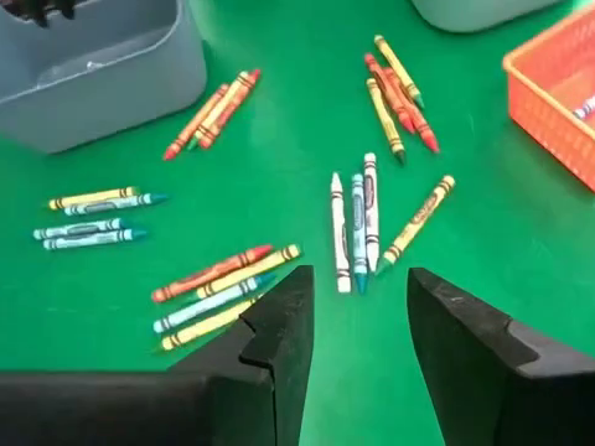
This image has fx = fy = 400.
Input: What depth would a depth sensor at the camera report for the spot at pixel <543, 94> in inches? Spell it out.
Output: nine inches
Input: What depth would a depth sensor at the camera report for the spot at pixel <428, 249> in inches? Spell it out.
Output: eleven inches
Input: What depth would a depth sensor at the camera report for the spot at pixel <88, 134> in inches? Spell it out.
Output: fifteen inches
